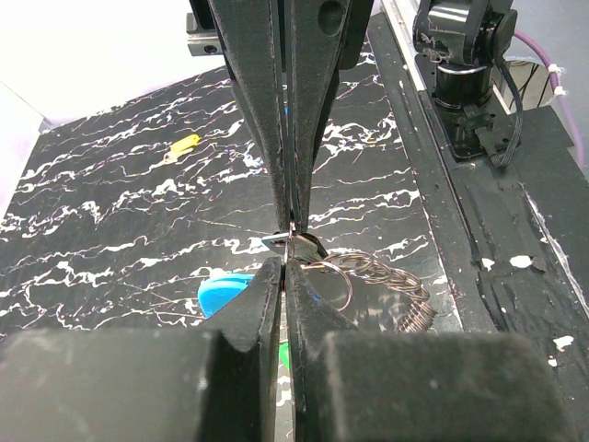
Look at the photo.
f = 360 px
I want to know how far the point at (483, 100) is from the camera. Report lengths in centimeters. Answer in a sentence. The distance between the lens and the point at (483, 100) is 43 centimeters.
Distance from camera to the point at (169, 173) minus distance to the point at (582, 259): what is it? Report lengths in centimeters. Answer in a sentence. Measured from the camera, the point at (169, 173) sits behind the point at (582, 259) by 24 centimeters.
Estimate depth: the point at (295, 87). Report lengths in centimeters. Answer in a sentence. In this image, the depth of the point at (295, 87) is roughly 12 centimeters.
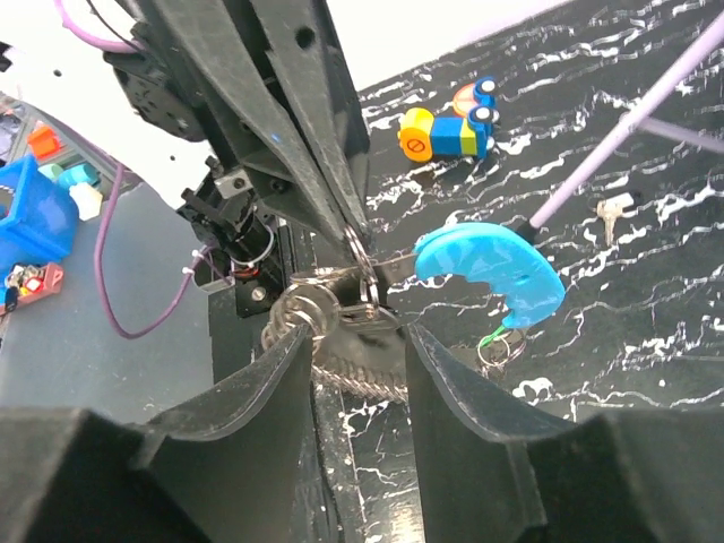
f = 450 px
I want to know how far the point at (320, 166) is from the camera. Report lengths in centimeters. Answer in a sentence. The distance between the lens and the point at (320, 166) is 15 centimeters.
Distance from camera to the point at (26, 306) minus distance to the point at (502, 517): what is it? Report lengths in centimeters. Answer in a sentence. Measured from the camera, the point at (26, 306) sits behind the point at (502, 517) by 66 centimeters.
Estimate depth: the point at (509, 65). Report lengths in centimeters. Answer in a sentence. In this image, the depth of the point at (509, 65) is roughly 64 centimeters.
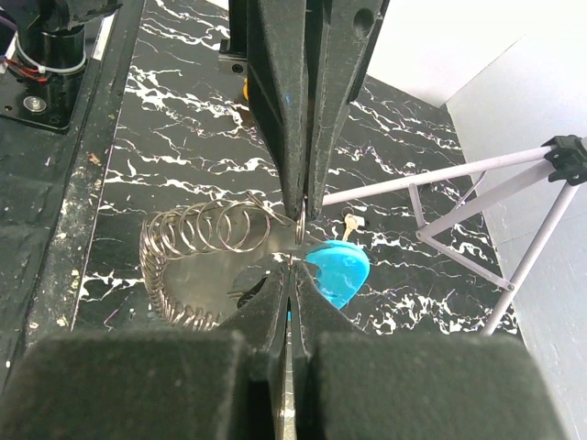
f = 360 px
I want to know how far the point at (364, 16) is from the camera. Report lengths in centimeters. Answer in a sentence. The distance between the lens and the point at (364, 16) is 13 centimeters.
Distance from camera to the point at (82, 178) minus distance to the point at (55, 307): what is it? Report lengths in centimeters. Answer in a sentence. Measured from the camera, the point at (82, 178) sits behind the point at (55, 307) by 7 centimeters.
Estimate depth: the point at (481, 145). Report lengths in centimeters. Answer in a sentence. In this image, the depth of the point at (481, 145) is roughly 80 centimeters.
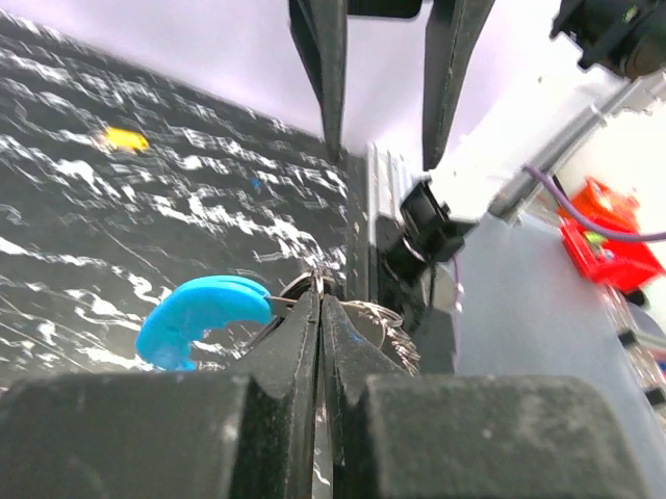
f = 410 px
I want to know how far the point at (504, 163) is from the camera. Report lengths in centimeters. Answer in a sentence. The distance between the lens and the point at (504, 163) is 42 centimeters.
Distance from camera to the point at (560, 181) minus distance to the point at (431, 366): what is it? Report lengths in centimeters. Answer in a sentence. Measured from the camera, the point at (560, 181) sits behind the point at (431, 366) by 243 centimeters.
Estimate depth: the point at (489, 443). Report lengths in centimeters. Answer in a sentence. In this image, the depth of the point at (489, 443) is roughly 3 centimeters.
